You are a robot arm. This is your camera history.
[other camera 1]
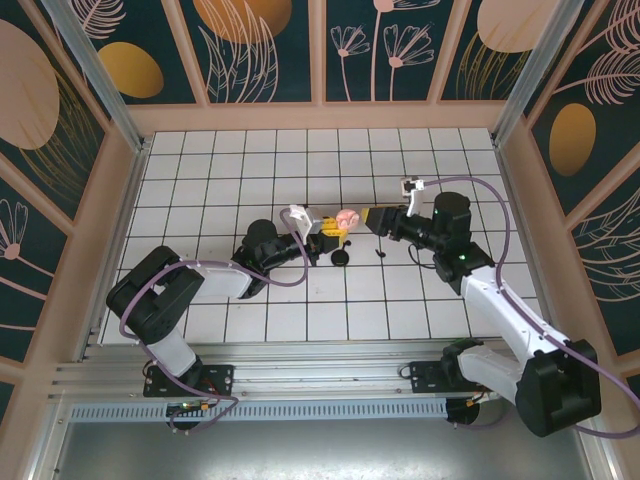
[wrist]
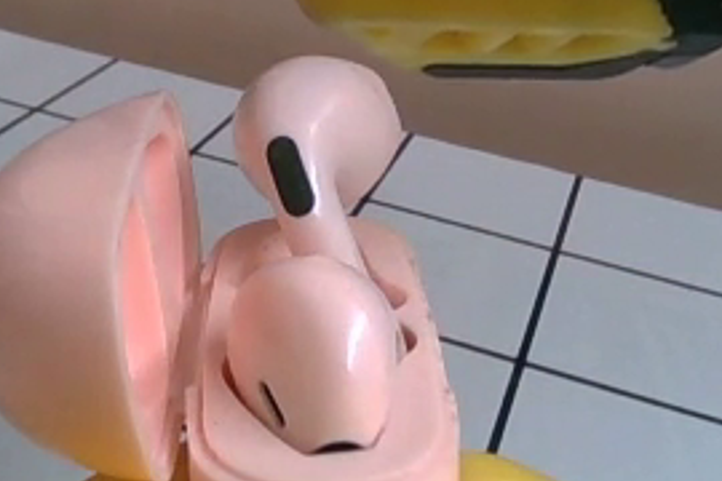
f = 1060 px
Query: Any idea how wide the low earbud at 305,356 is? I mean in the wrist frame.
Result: Something like 1.3 centimeters.
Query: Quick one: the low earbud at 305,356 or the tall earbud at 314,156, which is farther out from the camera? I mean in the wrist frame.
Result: The tall earbud lies farther out.
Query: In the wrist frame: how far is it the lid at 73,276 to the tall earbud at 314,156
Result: Somewhere around 3.1 centimeters.
